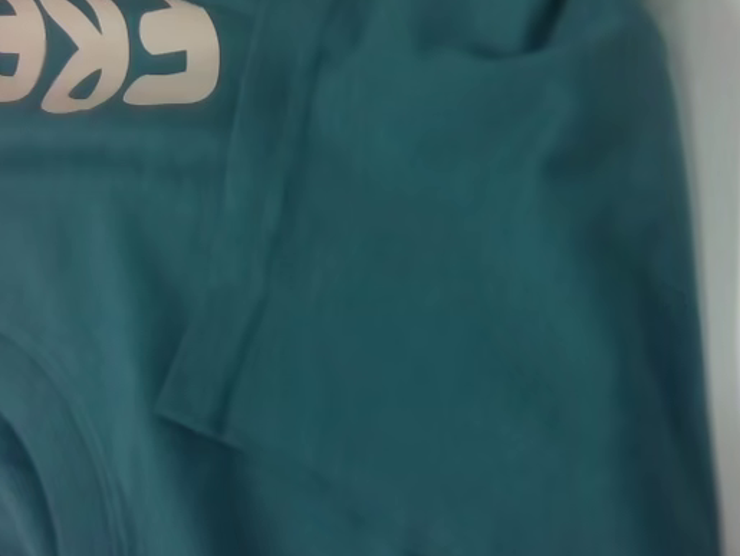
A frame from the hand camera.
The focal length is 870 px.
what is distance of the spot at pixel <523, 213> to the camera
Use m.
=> 0.214
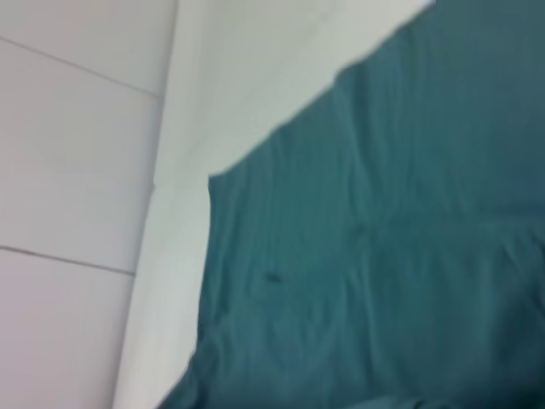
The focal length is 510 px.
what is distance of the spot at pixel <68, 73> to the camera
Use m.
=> 1.065
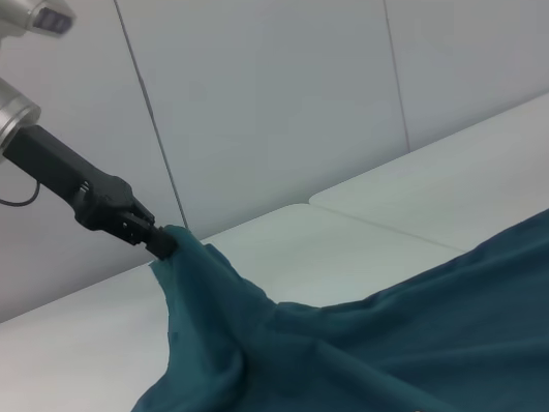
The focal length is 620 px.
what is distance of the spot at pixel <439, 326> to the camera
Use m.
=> 0.511
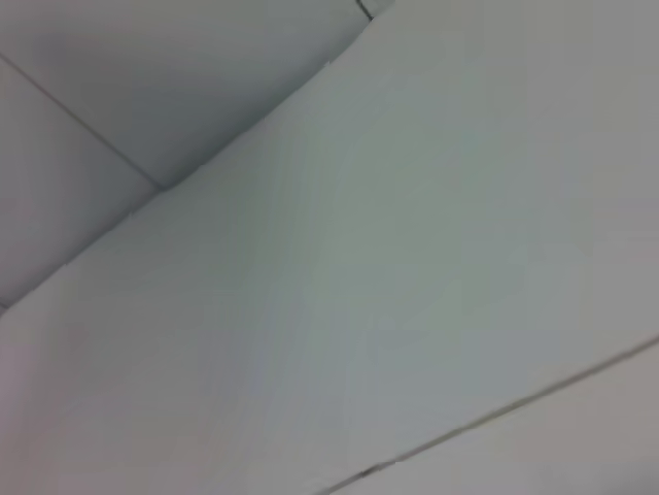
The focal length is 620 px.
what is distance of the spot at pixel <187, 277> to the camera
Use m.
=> 0.698
